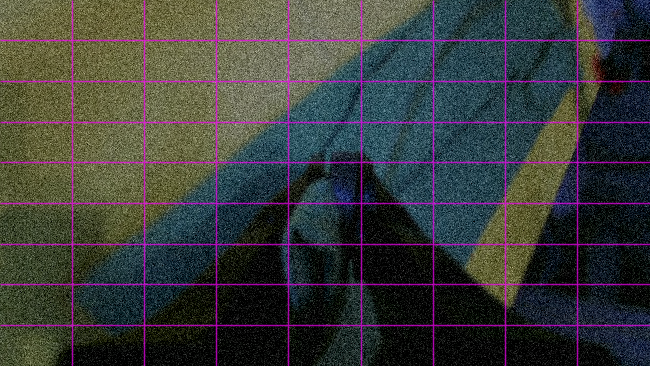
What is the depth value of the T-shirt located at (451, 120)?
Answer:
~24.9 cm
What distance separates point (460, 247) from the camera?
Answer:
~24.0 cm
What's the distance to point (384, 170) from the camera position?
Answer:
~19.9 cm
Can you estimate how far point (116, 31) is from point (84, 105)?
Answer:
~3.2 cm
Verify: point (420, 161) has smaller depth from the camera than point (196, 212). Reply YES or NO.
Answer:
NO
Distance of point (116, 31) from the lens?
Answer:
~12.2 cm
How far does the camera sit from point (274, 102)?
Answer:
~15.9 cm
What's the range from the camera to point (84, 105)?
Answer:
~11.6 cm
